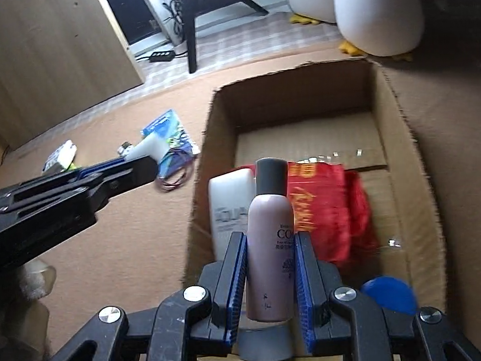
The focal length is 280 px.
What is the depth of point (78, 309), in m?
0.261
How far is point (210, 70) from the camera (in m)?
0.435
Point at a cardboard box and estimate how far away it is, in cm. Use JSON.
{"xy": [405, 143], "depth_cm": 20.5}
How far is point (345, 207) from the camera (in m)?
0.203
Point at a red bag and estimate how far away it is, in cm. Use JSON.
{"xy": [332, 207], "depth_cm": 20.2}
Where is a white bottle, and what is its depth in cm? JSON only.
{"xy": [229, 207], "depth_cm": 20.2}
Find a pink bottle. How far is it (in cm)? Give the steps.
Location: (270, 239)
Edge pixels: (247, 240), (293, 240)
Apparent span = 293 − 247 = 46 px
Actual span ≈ 1.9 cm
Distance from the camera = focal length × actual span / apparent span = 280 × 1.9 / 46 = 11.6 cm
